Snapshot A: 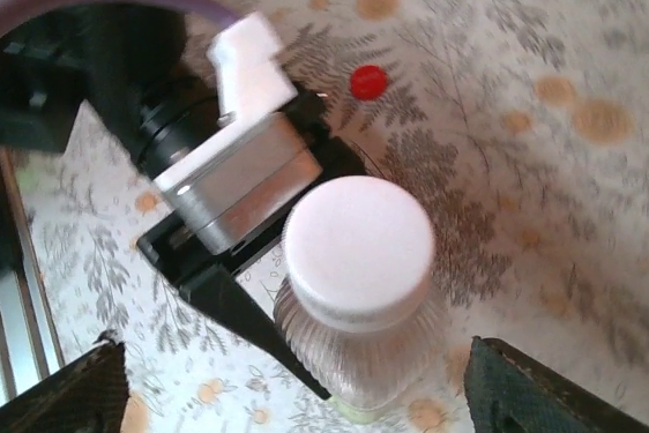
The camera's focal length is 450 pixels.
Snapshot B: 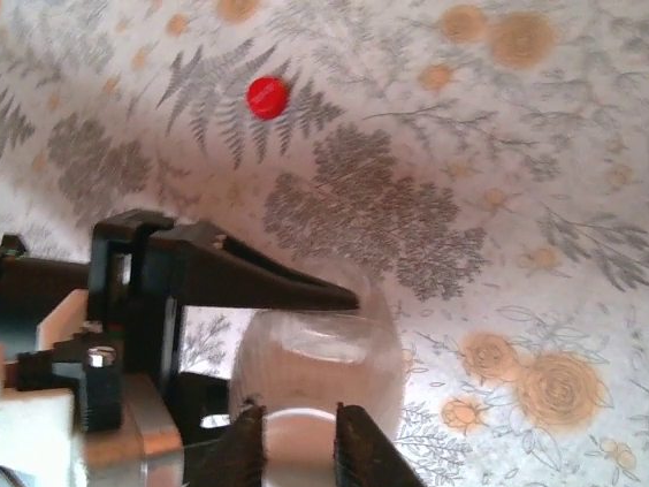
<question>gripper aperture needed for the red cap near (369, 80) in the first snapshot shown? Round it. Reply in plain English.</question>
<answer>3 cm, roughly.</answer>
